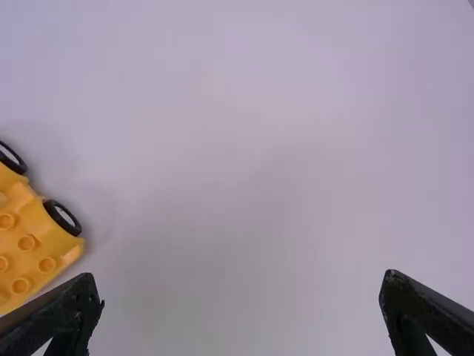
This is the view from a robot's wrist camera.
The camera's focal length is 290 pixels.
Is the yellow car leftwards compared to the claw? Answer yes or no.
yes

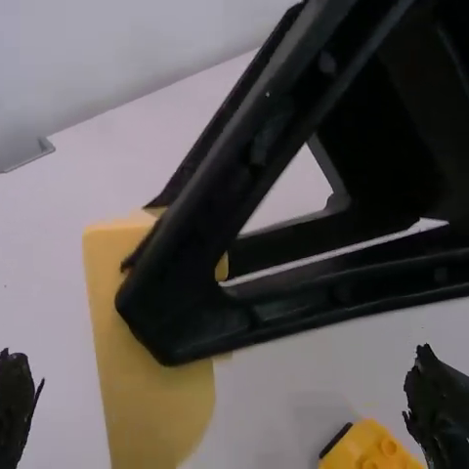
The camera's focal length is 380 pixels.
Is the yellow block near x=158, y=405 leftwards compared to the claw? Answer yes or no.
yes

